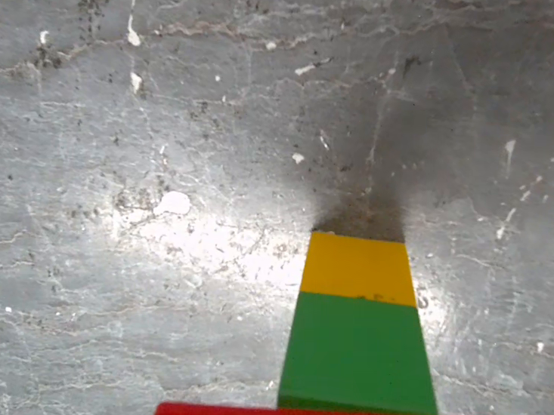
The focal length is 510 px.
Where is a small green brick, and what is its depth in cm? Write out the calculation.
Location: (355, 365)
Endpoints: (288, 349), (426, 358)
Size in the image = √((426 − 288)² + (358 − 349)²) = 138 px
True size ≈ 3.1 cm
Depth = focal length × true size / size in the image = 510 × 3.1 / 138 = 11.5 cm
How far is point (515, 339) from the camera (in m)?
0.179
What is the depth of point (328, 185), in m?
0.165
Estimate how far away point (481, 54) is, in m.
0.149
